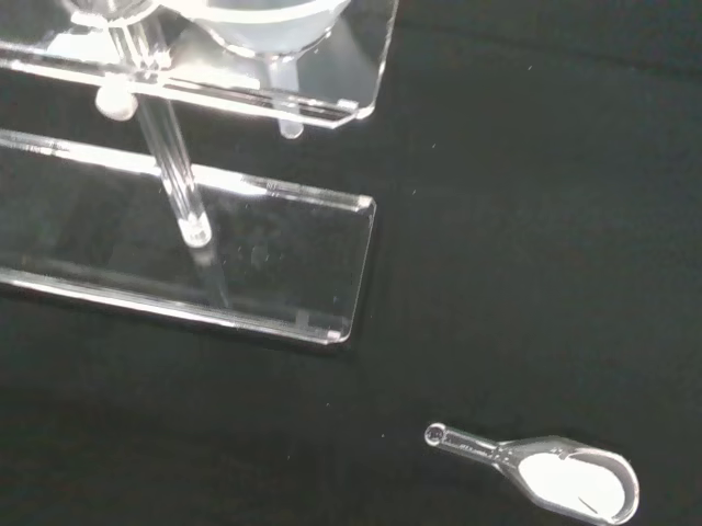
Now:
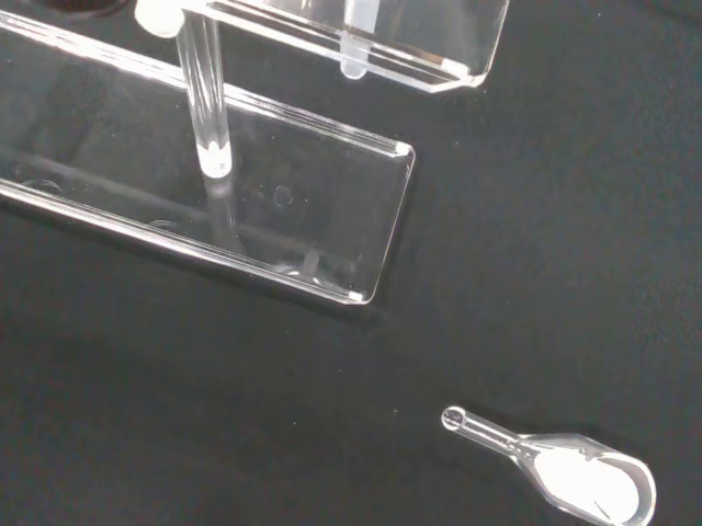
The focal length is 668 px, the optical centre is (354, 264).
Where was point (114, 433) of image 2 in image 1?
[123, 484]
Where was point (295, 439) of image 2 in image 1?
[290, 472]
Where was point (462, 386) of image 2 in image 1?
[441, 405]
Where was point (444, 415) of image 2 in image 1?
[427, 433]
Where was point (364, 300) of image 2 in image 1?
[342, 337]
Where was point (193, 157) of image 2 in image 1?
[177, 231]
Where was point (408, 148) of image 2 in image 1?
[369, 200]
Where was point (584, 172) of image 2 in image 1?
[531, 202]
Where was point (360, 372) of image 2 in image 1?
[345, 403]
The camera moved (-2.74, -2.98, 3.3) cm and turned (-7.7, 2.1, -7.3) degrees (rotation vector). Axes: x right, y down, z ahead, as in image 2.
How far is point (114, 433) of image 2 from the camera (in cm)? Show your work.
Same point in image 1: (123, 484)
Lens distortion: small
Without the rotation = (123, 484) rotated by (7.7, -2.1, 7.3) degrees = (83, 359)
Parallax in y = 359 - 433 = -74 px
Pixels from centre = 359 - 264 = 95 px
Depth = (focal length × move down - pixels from centre × move ahead) / parallax = (668 × (-2.98) - 95 × 3.3) / (-74) = (-1990.64 - 313.5) / (-74) = -2304.14 / (-74) = 31.1 cm
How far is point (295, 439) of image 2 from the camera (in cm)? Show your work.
Same point in image 1: (290, 472)
Lens distortion: small
Without the rotation = (290, 472) rotated by (7.7, -2.1, 7.3) degrees = (248, 367)
Parallax in y = 367 - 439 = -72 px
Pixels from centre = 367 - 264 = 103 px
Depth = (focal length × move down - pixels from centre × move ahead) / parallax = (668 × (-2.98) - 103 × 3.3) / (-72) = (-1990.64 - 339.9) / (-72) = -2330.54 / (-72) = 32.4 cm
